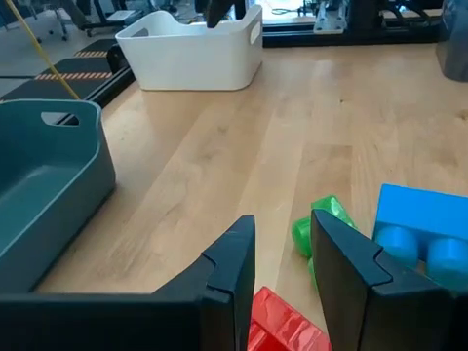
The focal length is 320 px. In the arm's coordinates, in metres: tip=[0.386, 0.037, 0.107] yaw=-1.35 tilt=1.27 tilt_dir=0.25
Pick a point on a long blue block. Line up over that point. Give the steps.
Long blue block: at (460, 234)
Spot straight below the gripper: (285, 338)
Gap right in the image ≈ 0.112 m
Gap up in the image ≈ 0.057 m
Image right, in the arm's axes = (cos(yaw), sin(yaw)) = (cos(-1.35), sin(-1.35)) = (0.219, -0.976)
Image up, in the arm's axes = (-sin(yaw), cos(yaw)) = (0.976, 0.219)
Move = gap right · image right + gap up · image up = 0.112 · (0.219, -0.976) + 0.057 · (0.976, 0.219) = (0.080, -0.097) m
Target = tip + move = (0.386, 0.037) + (0.080, -0.097) = (0.466, -0.060) m
Distance to move = √(0.080² + (-0.097)²) = 0.126 m
Lined up before moving (within 0.02 m)? 0.126 ≥ 0.02, so no
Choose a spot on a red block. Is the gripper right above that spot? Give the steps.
Red block: at (280, 322)
Spot straight below the gripper: (285, 338)
Gap right in the image ≈ -0.002 m
Gap up in the image ≈ 0.009 m
Image right, in the arm's axes = (cos(yaw), sin(yaw)) = (cos(-1.35), sin(-1.35)) = (0.219, -0.976)
Image up, in the arm's axes = (-sin(yaw), cos(yaw)) = (0.976, 0.219)
Move = gap right · image right + gap up · image up = -0.002 · (0.219, -0.976) + 0.009 · (0.976, 0.219) = (0.008, 0.004) m
Target = tip + move = (0.386, 0.037) + (0.008, 0.004) = (0.394, 0.041) m
Distance to move = √(0.008² + 0.004²) = 0.009 m
Lined up (within 0.02 m)? 0.009 < 0.02, so yes
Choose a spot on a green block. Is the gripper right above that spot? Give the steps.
Green block: at (301, 234)
Spot straight below the gripper: (285, 338)
Gap right in the image ≈ 0.018 m
Gap up in the image ≈ 0.074 m
Image right, in the arm's axes = (cos(yaw), sin(yaw)) = (cos(-1.35), sin(-1.35)) = (0.219, -0.976)
Image up, in the arm's axes = (-sin(yaw), cos(yaw)) = (0.976, 0.219)
Move = gap right · image right + gap up · image up = 0.018 · (0.219, -0.976) + 0.074 · (0.976, 0.219) = (0.076, -0.001) m
Target = tip + move = (0.386, 0.037) + (0.076, -0.001) = (0.462, 0.036) m
Distance to move = √(0.076² + (-0.001)²) = 0.076 m
Lined up (within 0.02 m)? 0.076 ≥ 0.02, so no
